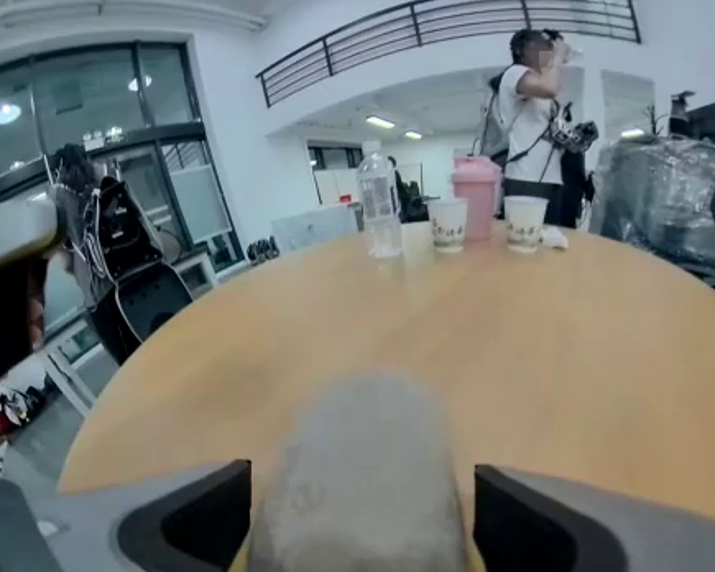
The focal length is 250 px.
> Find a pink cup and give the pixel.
<475, 189>
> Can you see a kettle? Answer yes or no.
no
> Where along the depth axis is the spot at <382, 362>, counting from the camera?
194 millimeters
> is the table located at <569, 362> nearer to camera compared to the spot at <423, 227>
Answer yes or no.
yes
